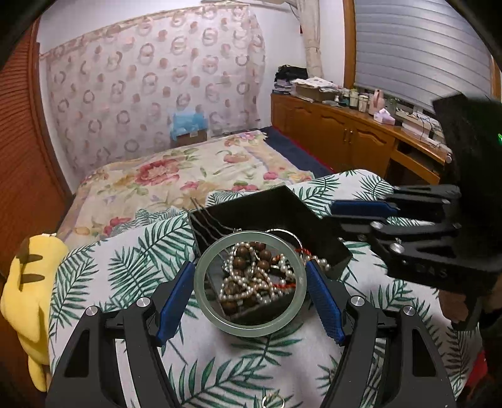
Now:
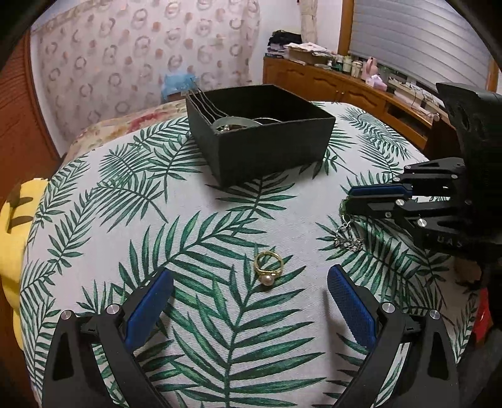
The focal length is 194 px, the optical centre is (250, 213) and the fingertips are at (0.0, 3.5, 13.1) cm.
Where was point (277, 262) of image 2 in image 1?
[280, 401]
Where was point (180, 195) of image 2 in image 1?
[195, 337]
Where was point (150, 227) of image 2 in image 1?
[172, 366]
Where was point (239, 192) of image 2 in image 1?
[250, 338]
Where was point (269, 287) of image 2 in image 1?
out of view
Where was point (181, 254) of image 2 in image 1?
[203, 393]
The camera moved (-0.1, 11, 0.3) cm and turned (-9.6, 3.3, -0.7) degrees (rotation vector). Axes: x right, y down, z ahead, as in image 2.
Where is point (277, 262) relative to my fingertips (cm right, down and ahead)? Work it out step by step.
In image 1: (280, 401)
Lens distortion: too large to triangulate
Depth by eye ≈ 13.1 cm
Right of the camera = (x - centre x) * depth / focal length = (277 - 250) * 13.1 / 194 = 1.8 cm
Down from the camera = (y - centre y) * depth / focal length = (262 - 213) * 13.1 / 194 = 3.3 cm
Offset = (right, down, depth) - fingertips = (1.8, 3.3, 13.1) - (0.0, 3.5, 13.1) = (1.8, -0.2, 0.0) cm
Between the fingers? yes
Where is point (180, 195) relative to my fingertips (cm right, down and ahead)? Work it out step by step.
In image 1: (195, 337)
Lens distortion: too large to triangulate
Depth by eye ≈ 16.7 cm
Right of the camera ≈ -6.4 cm
Down from the camera ≈ -1.6 cm
Offset = (right, down, depth) - fingertips = (-6.4, -1.6, 16.7) - (0.0, 3.5, 13.1) = (-6.4, -5.1, 3.6) cm
Between the fingers? no
